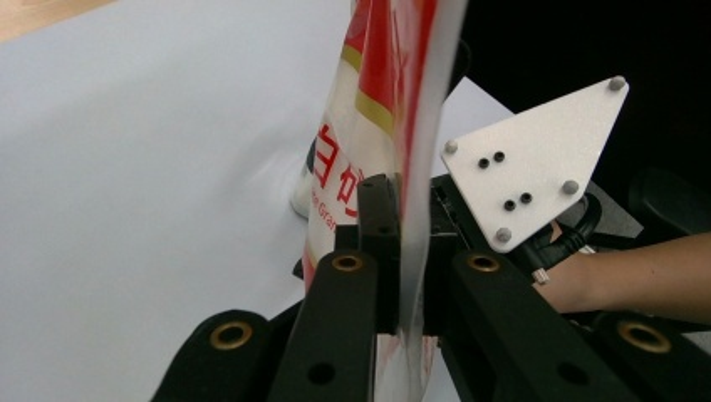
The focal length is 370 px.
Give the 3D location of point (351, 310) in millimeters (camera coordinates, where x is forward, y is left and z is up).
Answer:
(62, 1, -19)

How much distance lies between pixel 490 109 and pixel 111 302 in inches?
18.14

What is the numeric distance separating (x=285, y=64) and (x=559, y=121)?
317mm

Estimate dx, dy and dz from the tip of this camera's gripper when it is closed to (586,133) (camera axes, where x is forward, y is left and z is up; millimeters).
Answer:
(36, -84, 30)

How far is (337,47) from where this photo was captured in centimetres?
43.8

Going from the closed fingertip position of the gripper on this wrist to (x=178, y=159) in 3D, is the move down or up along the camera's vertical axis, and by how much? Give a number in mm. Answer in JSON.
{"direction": "up", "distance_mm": 37}

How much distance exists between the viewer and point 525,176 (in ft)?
0.490

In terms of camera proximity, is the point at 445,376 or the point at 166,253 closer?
the point at 166,253

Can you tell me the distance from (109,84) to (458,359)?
1.200 feet

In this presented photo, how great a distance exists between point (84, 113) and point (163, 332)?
194 millimetres

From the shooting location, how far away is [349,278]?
0.070m

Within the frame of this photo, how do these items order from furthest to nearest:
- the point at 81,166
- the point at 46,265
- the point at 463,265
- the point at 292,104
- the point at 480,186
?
the point at 292,104 → the point at 81,166 → the point at 46,265 → the point at 480,186 → the point at 463,265

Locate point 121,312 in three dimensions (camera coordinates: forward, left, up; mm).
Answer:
(245, 159, -76)

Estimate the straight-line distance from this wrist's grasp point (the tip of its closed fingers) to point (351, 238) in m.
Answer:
0.022

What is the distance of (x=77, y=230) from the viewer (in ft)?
0.847

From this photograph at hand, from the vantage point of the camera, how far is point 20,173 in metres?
0.262

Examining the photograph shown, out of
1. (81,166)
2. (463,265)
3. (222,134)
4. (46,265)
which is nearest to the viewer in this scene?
(463,265)

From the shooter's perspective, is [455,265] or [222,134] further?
[222,134]

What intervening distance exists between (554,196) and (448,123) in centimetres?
31.8

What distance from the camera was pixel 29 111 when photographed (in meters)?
0.284

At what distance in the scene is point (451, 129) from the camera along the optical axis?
44.2 centimetres

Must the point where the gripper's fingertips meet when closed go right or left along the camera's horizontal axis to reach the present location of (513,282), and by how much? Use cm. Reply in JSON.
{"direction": "right", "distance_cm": 2.0}

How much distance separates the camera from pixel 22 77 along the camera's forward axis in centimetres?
29.4

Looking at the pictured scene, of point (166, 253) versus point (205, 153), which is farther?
point (205, 153)

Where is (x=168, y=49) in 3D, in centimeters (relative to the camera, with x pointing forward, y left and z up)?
(35.6, 18.4, 15.0)

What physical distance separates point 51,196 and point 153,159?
0.073 m

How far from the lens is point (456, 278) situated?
0.072 m
